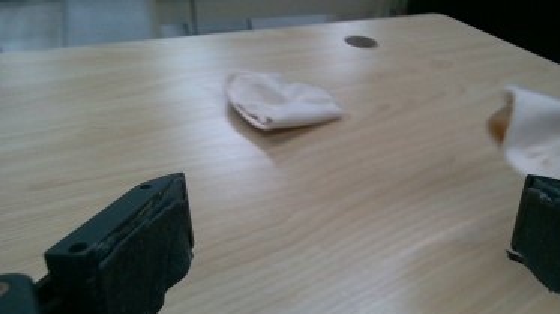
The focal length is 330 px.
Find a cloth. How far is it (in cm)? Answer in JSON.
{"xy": [275, 102], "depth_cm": 30.1}
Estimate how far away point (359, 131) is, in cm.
30.0
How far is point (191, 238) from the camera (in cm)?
9.0
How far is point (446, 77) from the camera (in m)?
0.411
